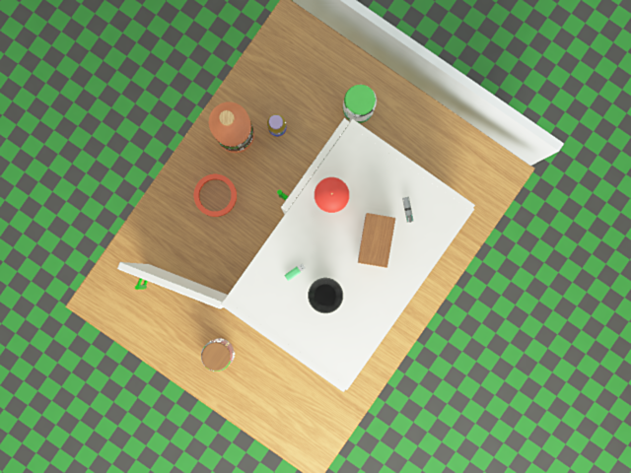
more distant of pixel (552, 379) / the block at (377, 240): pixel (552, 379)
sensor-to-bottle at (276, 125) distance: 284 centimeters
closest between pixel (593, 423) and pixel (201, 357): pixel (201, 357)
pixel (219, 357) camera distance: 283 centimeters
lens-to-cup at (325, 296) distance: 251 centimeters
